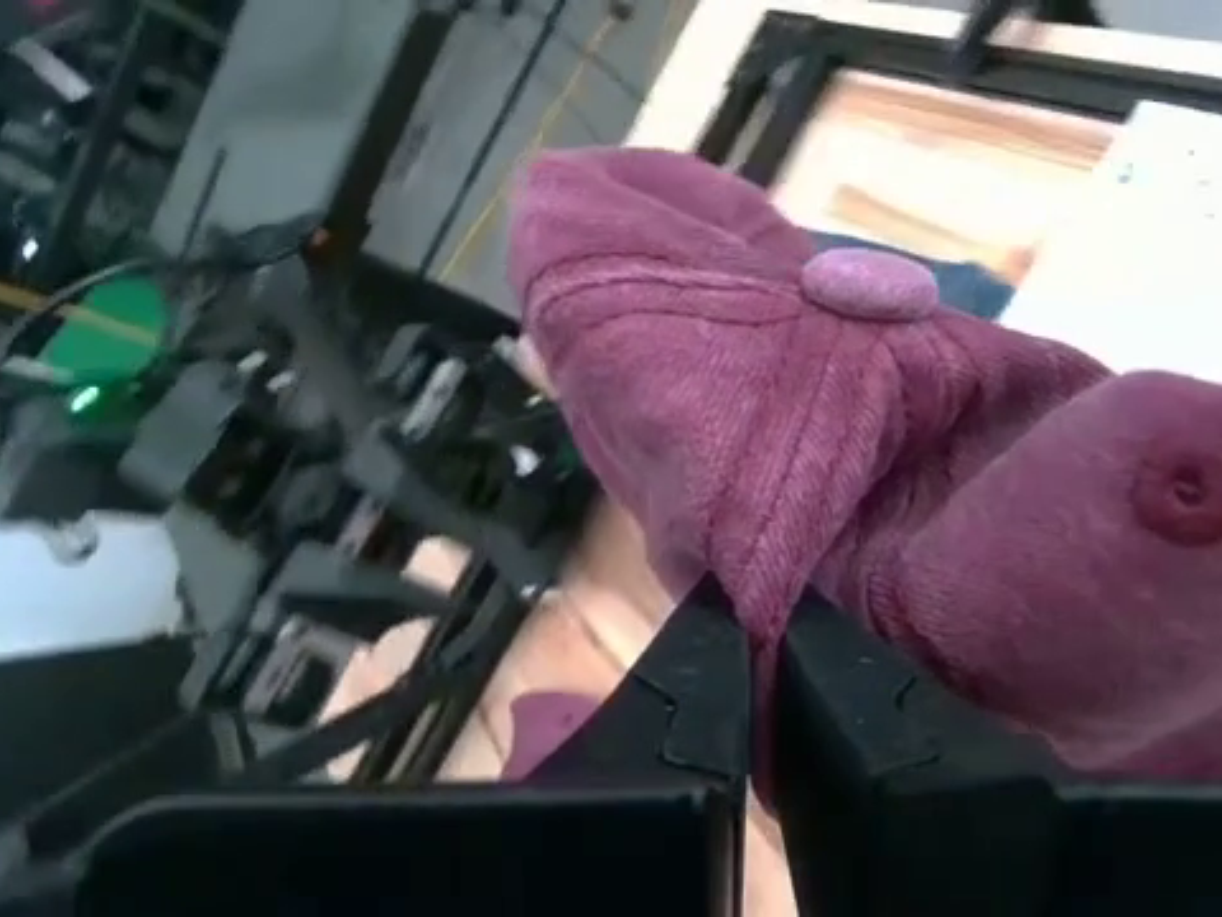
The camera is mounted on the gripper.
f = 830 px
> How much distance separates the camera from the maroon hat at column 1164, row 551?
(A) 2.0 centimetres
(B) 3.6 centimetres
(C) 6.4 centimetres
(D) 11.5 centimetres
(D)
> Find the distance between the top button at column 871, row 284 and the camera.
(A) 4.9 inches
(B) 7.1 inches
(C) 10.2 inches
(A)
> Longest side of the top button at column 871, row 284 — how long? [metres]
0.021 metres.
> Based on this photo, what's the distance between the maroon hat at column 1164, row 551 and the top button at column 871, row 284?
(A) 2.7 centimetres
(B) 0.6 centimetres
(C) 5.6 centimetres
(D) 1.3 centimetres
(C)
